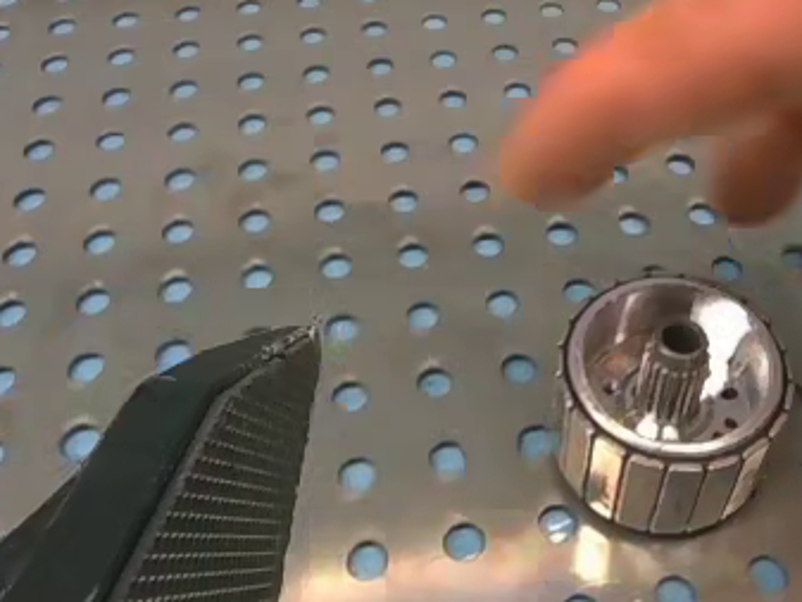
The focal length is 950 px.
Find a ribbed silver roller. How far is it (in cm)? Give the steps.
Pixel: (672, 370)
Endpoints: (673, 532), (679, 279)
Apparent size = √((679 - 673)² + (532 - 279)²) = 253 px
Actual size ≈ 4.4 cm
Distance from the camera = focal length × actual size / apparent size = 950 × 4.4 / 253 = 16.5 cm
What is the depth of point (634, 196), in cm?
21.9
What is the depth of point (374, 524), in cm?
16.4
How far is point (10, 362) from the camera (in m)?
0.18
